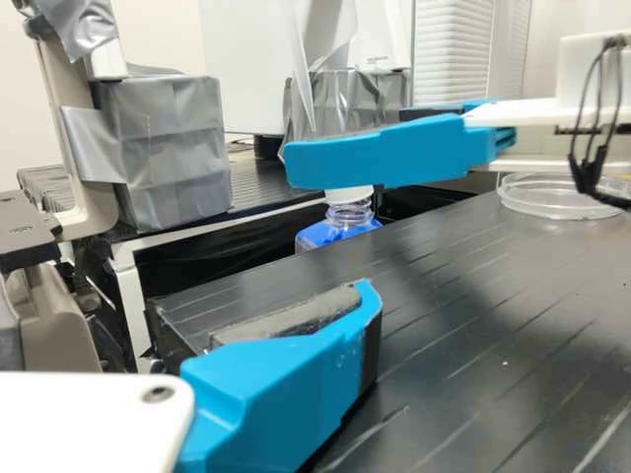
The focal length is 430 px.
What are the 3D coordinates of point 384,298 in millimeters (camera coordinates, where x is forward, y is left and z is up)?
(219, -35, -31)

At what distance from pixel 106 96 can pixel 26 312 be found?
157 millimetres

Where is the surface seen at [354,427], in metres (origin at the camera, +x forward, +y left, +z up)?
(0.138, -0.012, -0.061)

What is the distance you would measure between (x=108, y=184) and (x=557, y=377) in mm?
298

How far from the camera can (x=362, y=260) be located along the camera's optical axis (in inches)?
10.51

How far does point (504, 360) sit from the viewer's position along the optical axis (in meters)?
0.168

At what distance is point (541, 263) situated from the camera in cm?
25.4

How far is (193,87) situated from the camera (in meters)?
0.333

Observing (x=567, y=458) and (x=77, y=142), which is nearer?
(x=567, y=458)

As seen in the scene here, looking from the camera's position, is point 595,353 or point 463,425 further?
point 595,353

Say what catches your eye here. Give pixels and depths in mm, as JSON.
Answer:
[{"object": "bottle", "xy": [341, 229], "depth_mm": 342}]

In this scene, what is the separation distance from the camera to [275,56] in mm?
557

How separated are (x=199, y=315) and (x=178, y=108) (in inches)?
7.32

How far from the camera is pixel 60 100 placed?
0.294 metres

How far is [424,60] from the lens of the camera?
480 mm

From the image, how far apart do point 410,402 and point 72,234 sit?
0.899ft

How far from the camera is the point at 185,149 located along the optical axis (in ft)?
1.107

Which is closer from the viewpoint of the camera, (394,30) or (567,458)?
(567,458)
